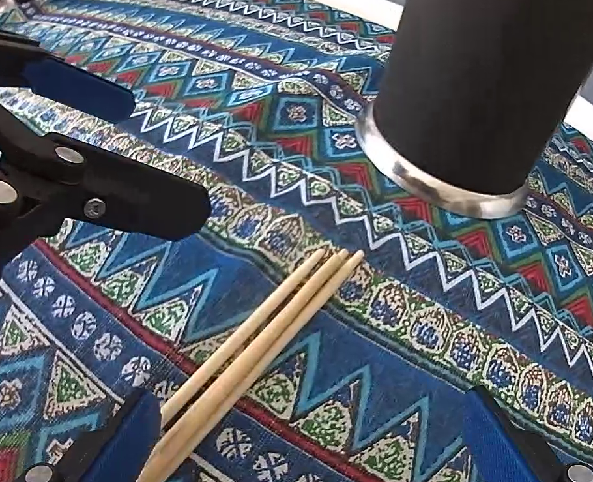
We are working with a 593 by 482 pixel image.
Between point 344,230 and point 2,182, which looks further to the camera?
point 344,230

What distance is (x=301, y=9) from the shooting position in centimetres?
37.5

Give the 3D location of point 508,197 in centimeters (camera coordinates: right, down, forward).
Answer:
(12.1, -2.7, 20.8)

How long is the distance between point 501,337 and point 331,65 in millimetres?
215

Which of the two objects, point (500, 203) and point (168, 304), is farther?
point (500, 203)

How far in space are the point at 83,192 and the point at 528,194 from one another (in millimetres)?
244

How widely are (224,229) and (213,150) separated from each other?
0.05 m

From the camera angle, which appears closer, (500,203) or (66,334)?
(66,334)

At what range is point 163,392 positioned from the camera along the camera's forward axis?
0.412 ft

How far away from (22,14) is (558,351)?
0.61m

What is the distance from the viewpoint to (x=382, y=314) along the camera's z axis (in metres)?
0.16

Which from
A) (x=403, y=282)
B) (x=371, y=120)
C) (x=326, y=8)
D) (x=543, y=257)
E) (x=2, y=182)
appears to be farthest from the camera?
(x=326, y=8)

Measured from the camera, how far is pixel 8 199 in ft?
0.16

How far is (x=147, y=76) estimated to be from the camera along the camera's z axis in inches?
10.17

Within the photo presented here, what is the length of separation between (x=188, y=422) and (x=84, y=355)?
0.05 metres

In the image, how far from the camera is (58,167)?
0.226 ft

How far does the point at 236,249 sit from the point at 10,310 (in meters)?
0.10

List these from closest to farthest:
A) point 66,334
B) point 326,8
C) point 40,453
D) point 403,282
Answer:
1. point 40,453
2. point 66,334
3. point 403,282
4. point 326,8

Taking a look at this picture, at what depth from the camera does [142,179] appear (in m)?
0.10

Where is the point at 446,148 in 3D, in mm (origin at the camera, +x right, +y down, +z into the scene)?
(75, -48, 190)

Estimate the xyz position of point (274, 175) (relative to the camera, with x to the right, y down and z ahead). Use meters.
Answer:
(-0.011, -0.033, 0.202)

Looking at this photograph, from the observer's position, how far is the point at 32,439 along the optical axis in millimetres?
105

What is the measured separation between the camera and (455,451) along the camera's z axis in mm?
123
